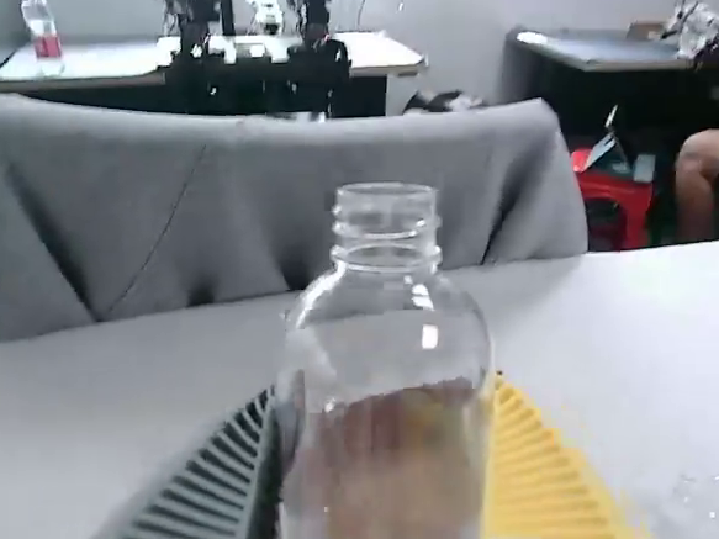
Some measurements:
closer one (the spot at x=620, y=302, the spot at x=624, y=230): The spot at x=620, y=302.
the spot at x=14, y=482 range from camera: 37.5 cm.
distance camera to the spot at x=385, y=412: 10.2 cm.
